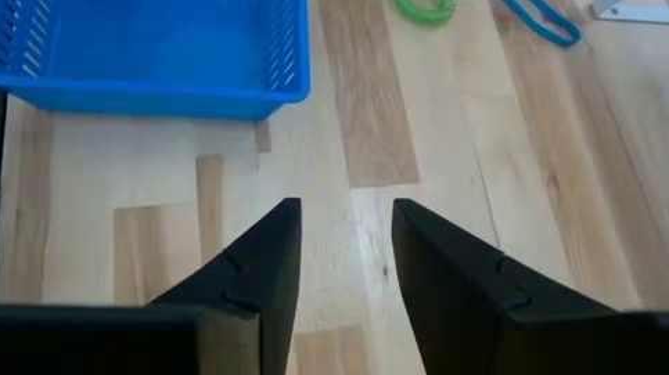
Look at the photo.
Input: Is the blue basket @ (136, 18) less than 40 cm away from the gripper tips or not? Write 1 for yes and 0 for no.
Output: 1
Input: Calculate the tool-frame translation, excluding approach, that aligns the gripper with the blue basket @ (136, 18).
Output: left: 11.6 cm, up: 2.8 cm
